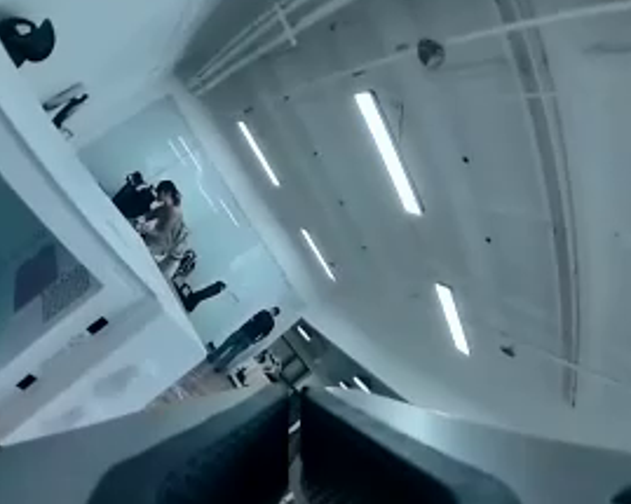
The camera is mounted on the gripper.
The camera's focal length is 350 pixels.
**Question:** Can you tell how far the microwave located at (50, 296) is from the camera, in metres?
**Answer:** 0.336 m

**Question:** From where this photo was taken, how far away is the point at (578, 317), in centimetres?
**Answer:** 305.2 cm

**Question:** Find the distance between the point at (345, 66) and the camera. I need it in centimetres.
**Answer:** 358.5 cm

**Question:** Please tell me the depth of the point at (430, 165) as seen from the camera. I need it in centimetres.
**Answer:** 353.9 cm

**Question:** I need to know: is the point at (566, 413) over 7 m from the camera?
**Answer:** no

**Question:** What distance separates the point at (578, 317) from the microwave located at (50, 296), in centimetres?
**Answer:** 398.6 cm

